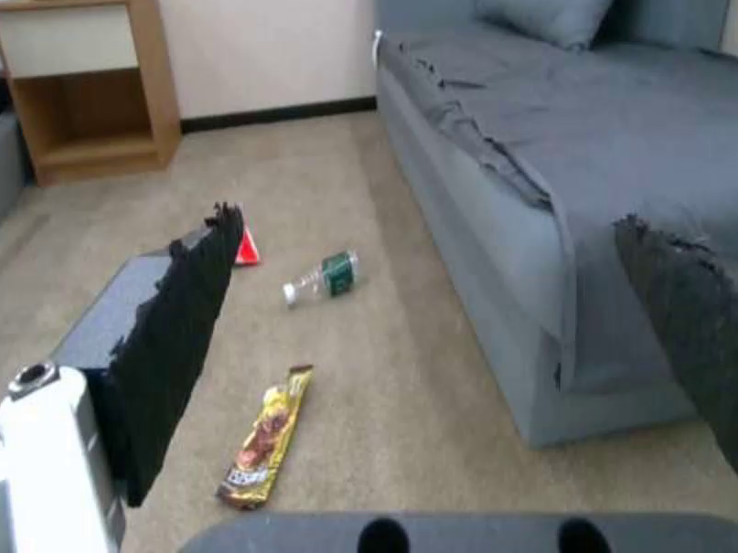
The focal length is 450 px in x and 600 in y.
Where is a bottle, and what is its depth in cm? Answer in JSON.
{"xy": [319, 276], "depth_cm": 102.2}
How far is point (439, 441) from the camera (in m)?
0.70
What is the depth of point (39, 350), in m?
0.88
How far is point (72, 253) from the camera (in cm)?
115.3
